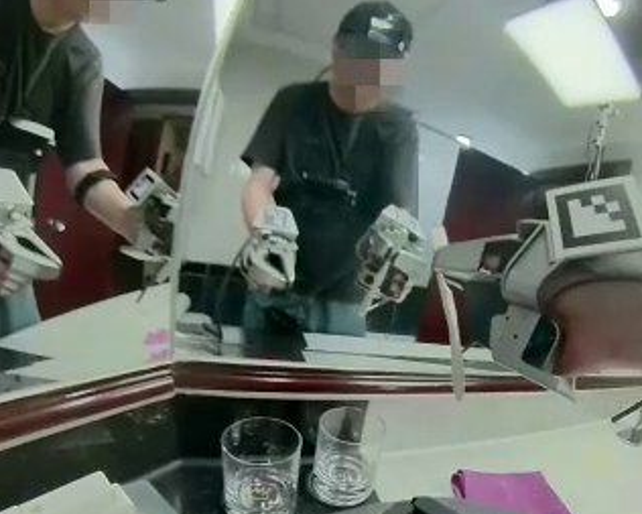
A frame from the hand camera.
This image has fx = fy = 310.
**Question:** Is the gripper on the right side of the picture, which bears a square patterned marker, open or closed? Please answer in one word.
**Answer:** Open

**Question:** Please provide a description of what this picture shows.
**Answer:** Two clear drinking glasses and a purple cloth rest on a counter before a large mirror, which reflects a person in dark clothing holding gripper devices.

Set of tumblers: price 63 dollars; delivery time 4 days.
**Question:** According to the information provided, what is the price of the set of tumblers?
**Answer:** The price of the set of tumblers is 63 dollars.

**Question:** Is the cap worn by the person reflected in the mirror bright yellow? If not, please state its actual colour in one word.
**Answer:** Black

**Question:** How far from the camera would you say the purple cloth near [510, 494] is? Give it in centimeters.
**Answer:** About 25.7 cm.

